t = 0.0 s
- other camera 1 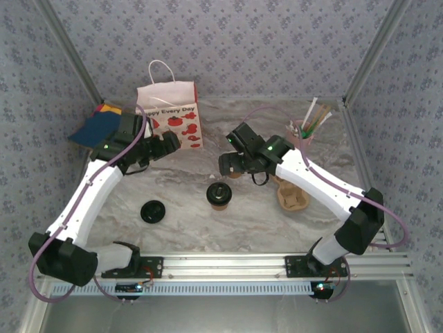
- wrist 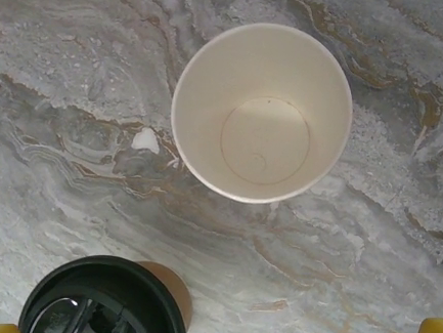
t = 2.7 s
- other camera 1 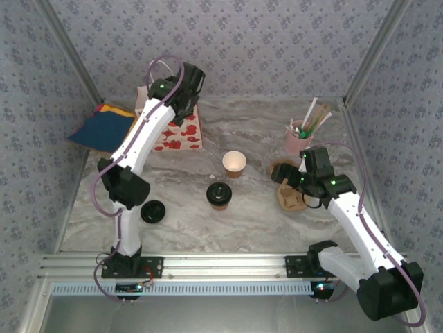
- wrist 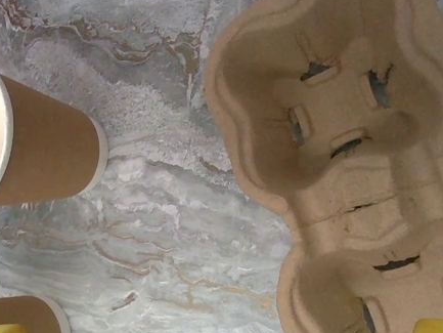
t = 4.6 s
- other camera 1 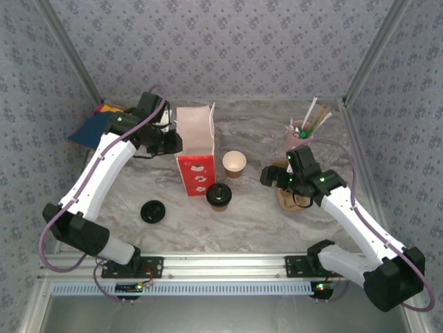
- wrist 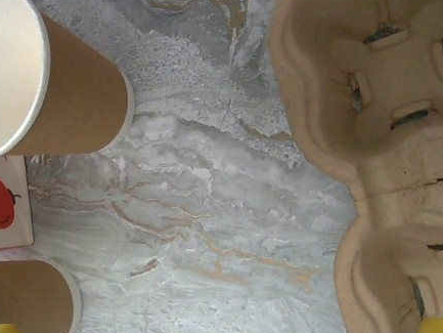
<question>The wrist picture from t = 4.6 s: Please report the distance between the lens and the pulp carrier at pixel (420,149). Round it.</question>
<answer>about 16 cm</answer>
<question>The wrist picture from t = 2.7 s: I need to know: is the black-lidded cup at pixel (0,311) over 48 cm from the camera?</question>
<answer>no</answer>
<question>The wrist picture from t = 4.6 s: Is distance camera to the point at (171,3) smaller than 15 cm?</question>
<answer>no</answer>
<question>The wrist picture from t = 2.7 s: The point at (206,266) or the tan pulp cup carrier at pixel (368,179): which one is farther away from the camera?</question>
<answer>the point at (206,266)</answer>
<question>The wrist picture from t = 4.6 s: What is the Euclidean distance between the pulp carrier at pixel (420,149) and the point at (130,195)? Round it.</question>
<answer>about 18 cm</answer>
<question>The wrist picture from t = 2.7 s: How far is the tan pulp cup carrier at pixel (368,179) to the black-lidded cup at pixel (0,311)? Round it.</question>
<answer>about 24 cm</answer>
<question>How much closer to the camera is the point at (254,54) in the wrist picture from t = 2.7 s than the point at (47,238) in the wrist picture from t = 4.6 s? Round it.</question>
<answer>9 cm</answer>
